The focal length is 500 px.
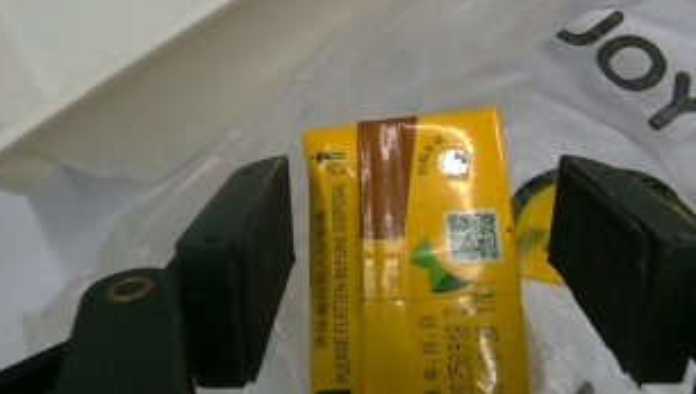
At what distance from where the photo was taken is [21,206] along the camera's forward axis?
0.770 ft

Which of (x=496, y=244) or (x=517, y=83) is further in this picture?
(x=517, y=83)

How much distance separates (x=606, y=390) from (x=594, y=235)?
4.73 inches

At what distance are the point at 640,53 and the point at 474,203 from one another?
0.151 metres

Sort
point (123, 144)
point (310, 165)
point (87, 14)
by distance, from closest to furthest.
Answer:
point (310, 165), point (123, 144), point (87, 14)

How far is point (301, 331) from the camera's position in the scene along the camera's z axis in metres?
0.189

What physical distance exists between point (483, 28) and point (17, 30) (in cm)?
23.7

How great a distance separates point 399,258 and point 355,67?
4.05 inches

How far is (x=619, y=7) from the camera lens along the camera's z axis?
198mm

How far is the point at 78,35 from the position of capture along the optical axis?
252 mm

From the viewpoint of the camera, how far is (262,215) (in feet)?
0.267

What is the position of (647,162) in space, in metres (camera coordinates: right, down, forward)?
(0.120, -0.014, 0.187)

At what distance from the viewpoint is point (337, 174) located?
98 millimetres

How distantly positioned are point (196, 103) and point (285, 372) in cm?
10.5

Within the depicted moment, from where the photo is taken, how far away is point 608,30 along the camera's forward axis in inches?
7.72

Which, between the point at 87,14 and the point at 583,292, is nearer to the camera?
the point at 583,292

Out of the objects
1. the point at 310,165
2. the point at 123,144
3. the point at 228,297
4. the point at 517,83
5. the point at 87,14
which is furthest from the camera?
the point at 87,14

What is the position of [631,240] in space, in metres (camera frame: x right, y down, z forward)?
(0.043, 0.007, 0.071)

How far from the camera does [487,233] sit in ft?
0.295

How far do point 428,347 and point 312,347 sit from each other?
0.021 m

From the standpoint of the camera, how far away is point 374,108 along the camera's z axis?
0.208 meters

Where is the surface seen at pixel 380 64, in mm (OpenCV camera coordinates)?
(13, -51, 189)

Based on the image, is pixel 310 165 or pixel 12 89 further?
pixel 12 89
